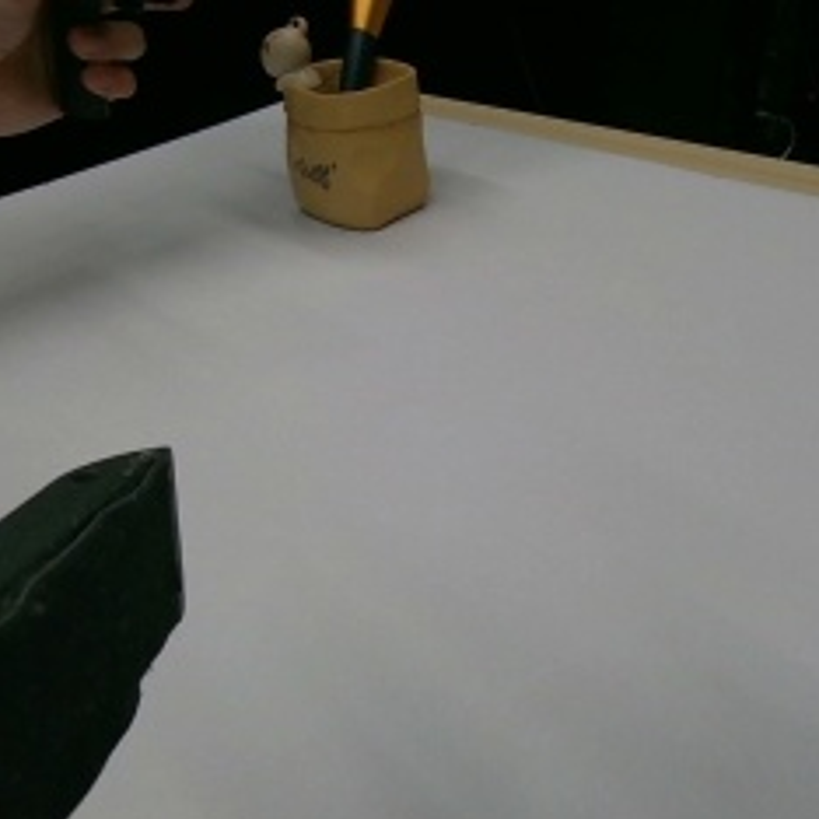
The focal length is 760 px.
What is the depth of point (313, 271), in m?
0.401
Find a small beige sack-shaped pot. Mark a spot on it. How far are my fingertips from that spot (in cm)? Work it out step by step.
Where the fingertips would meet: pixel (513, 478), depth ≈ 11.2 cm
Small beige sack-shaped pot: pixel (355, 131), depth ≈ 40.1 cm
Ahead = object depth - fingertip depth = 40.1 - 11.2 = 28.9 cm
Right of the fingertips ≈ -6.0 cm
Down from the fingertips ≈ -16.2 cm
Straight-line distance = sqrt(ahead^2 + right^2 + down^2) = sqrt(28.9^2 + (-6.0)^2 + (-16.2)^2) = 33.7 cm
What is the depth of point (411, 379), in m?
0.312
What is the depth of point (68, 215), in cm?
50.0
